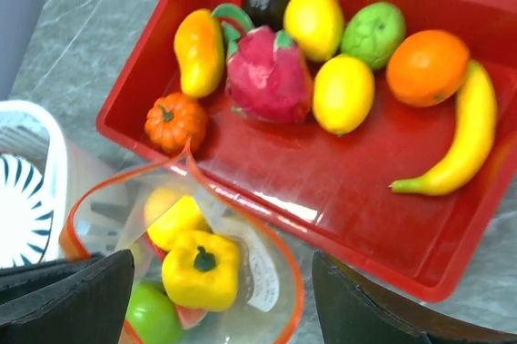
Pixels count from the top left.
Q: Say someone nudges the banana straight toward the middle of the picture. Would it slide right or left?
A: left
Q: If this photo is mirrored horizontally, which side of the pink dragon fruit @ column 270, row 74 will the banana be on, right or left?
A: left
